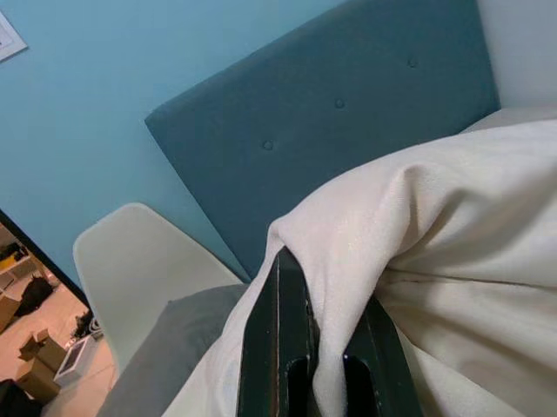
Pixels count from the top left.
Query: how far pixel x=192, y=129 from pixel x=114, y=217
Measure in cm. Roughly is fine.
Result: 32
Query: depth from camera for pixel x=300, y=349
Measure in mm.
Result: 66
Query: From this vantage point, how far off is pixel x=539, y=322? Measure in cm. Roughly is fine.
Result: 9
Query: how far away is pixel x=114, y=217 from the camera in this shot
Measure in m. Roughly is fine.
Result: 0.91
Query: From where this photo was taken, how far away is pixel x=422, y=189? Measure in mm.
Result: 86
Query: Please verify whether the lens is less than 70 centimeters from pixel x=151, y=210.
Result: no
